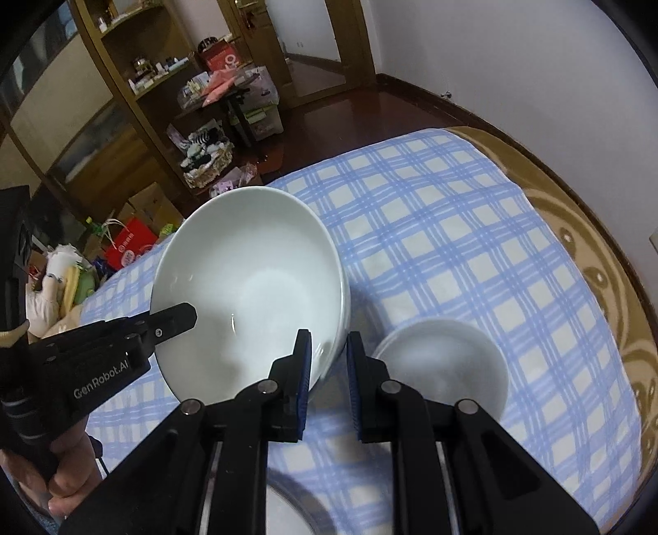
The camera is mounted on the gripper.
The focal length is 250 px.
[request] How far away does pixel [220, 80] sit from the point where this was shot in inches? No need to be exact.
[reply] 29
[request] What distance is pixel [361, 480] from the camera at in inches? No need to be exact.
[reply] 7
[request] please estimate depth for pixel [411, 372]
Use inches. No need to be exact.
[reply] 8
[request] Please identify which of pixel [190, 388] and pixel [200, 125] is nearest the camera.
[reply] pixel [190, 388]
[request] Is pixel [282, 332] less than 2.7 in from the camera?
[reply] no
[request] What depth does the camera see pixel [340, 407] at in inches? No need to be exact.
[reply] 8
